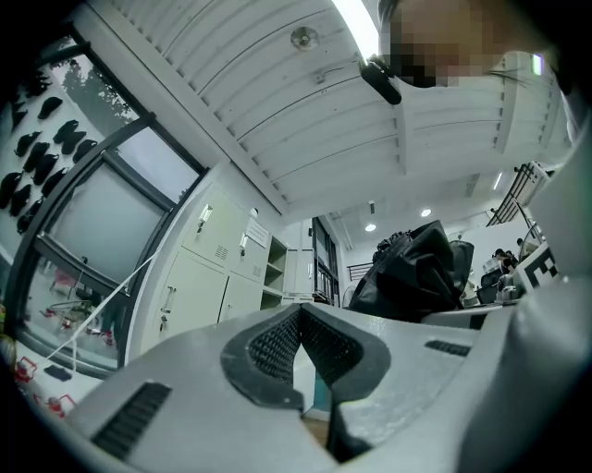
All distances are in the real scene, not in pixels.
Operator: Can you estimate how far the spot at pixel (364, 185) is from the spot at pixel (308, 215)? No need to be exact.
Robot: roughly 3ft
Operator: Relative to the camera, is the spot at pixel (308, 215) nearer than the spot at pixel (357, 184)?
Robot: no
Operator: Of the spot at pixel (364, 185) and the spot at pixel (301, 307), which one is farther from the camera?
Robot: the spot at pixel (364, 185)
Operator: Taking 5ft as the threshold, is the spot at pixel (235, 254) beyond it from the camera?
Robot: no
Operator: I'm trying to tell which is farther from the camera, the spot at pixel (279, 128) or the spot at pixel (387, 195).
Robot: the spot at pixel (387, 195)
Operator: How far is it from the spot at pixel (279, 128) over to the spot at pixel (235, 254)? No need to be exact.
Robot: roughly 5ft
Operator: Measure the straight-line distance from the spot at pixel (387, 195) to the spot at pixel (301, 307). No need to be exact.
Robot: roughly 7ft
